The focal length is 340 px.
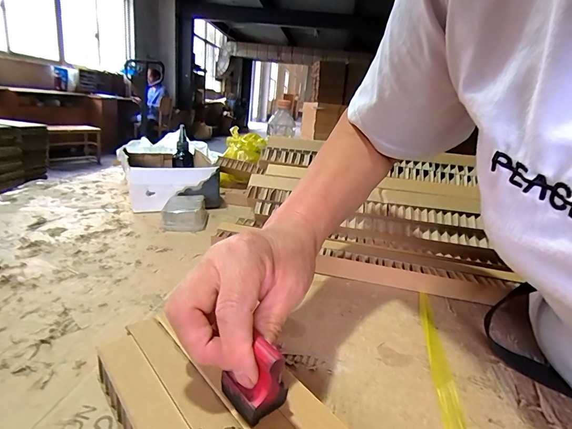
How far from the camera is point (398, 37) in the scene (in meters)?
0.29

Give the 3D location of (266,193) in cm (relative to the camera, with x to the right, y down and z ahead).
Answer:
(-3.0, -3.3, 53.2)

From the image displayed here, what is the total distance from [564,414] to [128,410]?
32.5 centimetres

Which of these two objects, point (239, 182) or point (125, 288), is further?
point (239, 182)

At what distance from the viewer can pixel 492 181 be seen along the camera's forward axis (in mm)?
229

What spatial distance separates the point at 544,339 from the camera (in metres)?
0.32

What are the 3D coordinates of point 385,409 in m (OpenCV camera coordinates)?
(0.075, 0.147, 0.259)

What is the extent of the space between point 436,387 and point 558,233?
0.527 ft

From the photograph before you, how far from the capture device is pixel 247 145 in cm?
80.9

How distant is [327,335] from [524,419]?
0.535ft

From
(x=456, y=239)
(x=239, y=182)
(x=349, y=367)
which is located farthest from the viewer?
(x=239, y=182)

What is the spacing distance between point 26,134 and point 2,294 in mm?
1467

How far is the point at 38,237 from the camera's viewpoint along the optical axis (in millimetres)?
468

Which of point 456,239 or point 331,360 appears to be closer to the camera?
point 331,360

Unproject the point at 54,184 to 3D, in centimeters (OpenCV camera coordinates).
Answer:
(-47.7, -6.1, 70.6)

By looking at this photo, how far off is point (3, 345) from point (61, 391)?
0.08 metres

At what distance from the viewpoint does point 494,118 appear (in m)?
0.21

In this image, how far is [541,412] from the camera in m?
0.27

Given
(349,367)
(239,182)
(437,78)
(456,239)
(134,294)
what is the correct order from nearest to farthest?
(437,78) < (349,367) < (134,294) < (456,239) < (239,182)

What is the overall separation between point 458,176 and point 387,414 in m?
0.41

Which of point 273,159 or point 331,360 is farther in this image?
point 273,159

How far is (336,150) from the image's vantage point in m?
0.37

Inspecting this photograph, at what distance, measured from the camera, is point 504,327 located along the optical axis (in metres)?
0.37
